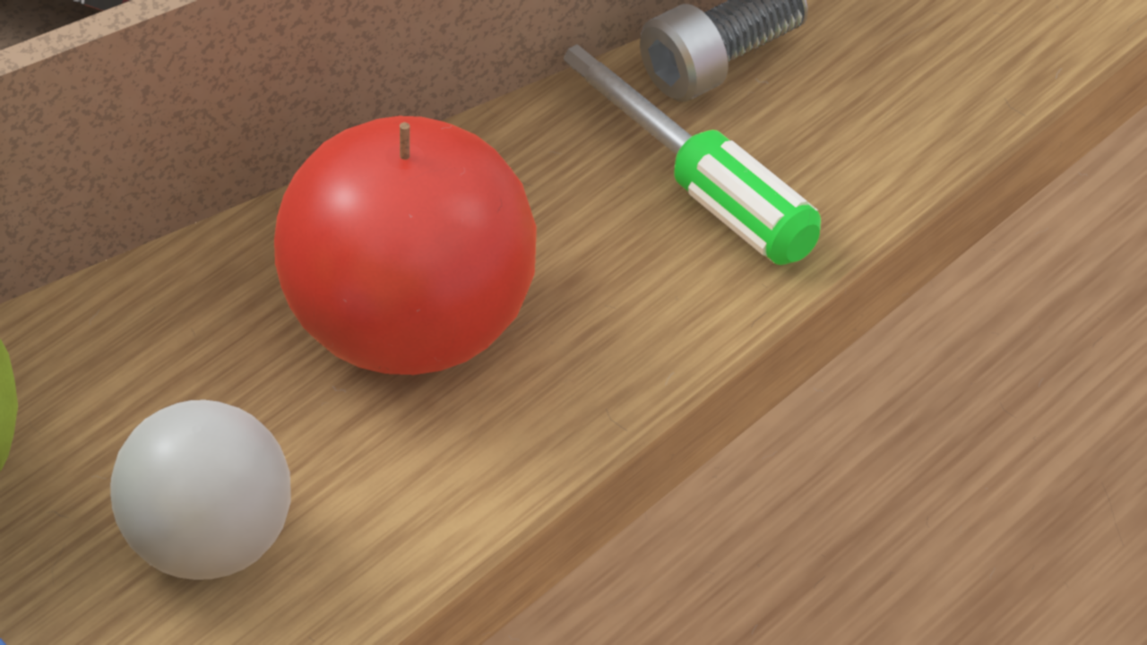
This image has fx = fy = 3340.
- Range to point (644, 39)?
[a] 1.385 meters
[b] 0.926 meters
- b
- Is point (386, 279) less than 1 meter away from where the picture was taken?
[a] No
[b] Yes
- b
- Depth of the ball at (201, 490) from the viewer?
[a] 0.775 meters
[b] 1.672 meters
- a
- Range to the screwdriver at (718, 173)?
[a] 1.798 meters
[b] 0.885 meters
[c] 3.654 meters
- b
